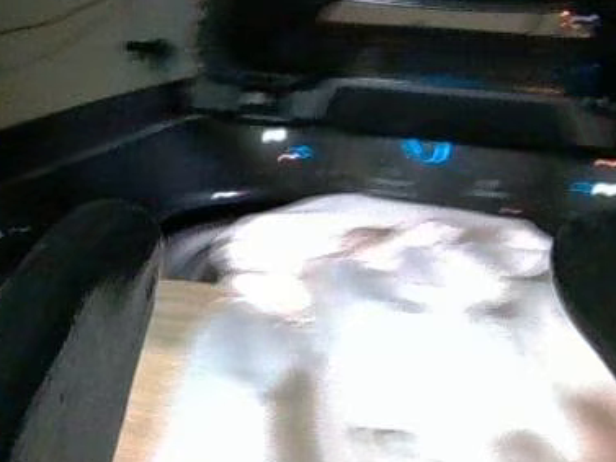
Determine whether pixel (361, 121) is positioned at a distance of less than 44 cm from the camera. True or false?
False.
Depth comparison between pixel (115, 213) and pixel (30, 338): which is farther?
Pixel (115, 213).
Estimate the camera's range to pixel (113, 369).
8.2 cm.
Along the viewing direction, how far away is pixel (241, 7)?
60.7 cm.
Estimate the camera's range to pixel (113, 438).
8.4 cm.
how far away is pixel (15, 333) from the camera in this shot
6.7 cm.
